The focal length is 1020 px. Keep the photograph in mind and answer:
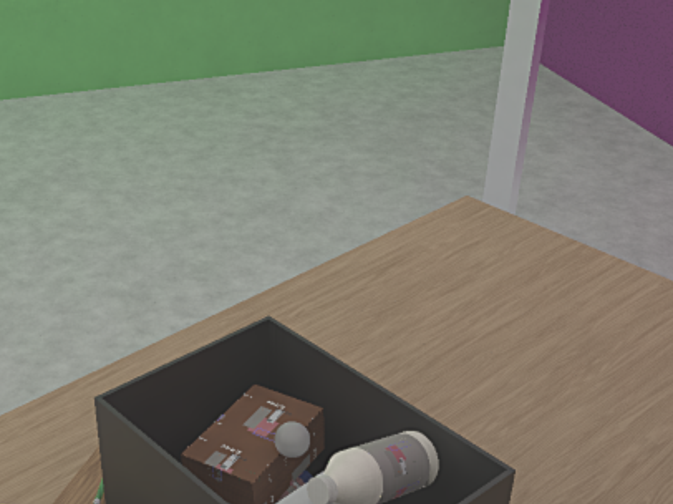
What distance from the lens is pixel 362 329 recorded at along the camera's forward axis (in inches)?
61.77

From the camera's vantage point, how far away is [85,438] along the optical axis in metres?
1.31

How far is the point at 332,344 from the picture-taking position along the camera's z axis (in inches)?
60.24

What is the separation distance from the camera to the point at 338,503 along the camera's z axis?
102.0 centimetres

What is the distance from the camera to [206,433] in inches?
45.89

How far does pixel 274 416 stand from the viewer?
1191 millimetres

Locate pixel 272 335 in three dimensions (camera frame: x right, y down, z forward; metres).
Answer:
(-0.080, 0.105, 1.276)

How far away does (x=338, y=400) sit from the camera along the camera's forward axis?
1.22 m

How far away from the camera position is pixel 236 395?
4.208 feet

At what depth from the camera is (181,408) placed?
1218mm
